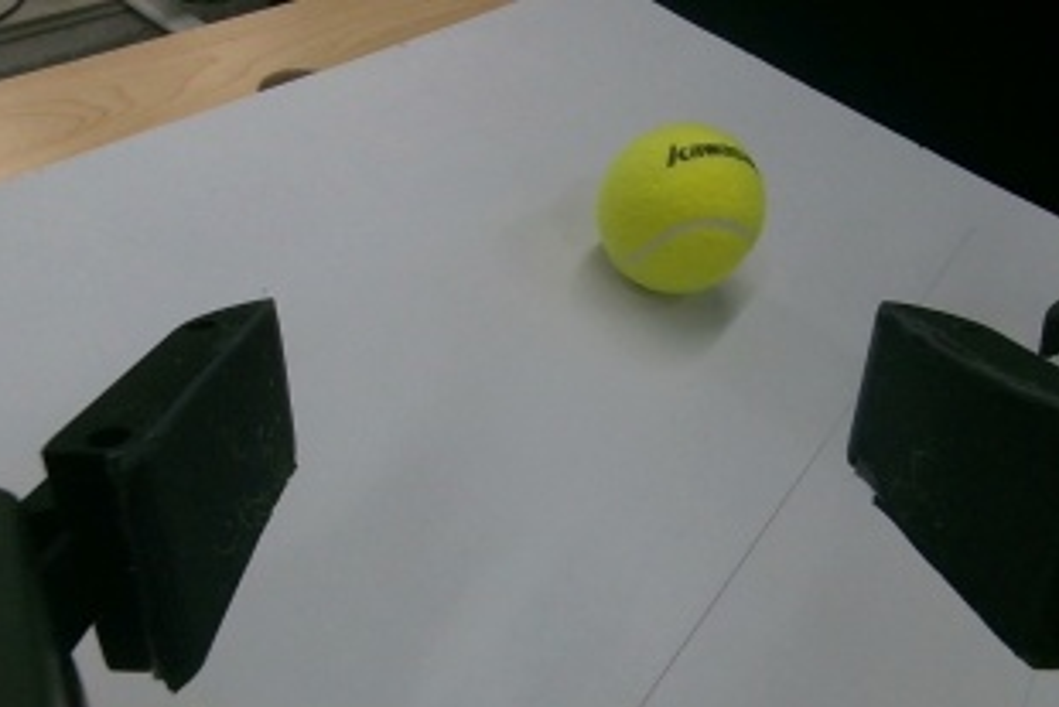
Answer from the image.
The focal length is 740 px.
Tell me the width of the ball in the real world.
About 6.4 cm.
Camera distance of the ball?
About 27.2 cm.
